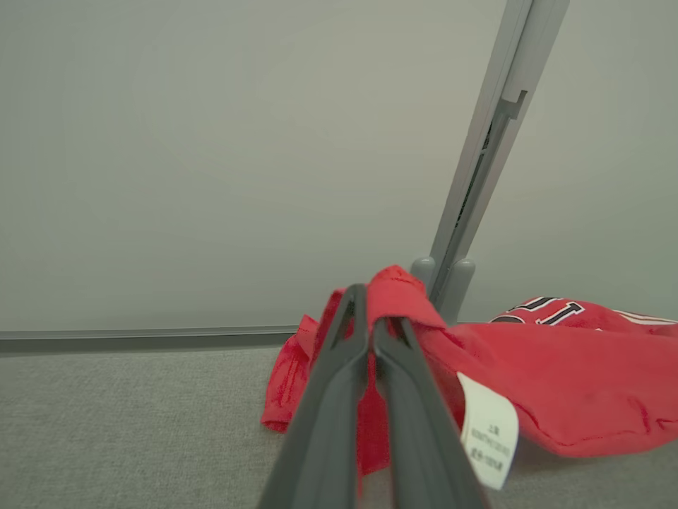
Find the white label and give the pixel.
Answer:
(489,430)

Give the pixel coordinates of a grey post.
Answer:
(484, 155)

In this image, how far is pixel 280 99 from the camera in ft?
1.14

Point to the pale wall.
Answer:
(138, 141)

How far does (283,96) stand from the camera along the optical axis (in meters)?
0.35

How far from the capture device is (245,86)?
13.38 inches

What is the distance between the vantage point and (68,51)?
1.027 feet

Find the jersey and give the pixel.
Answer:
(596, 385)
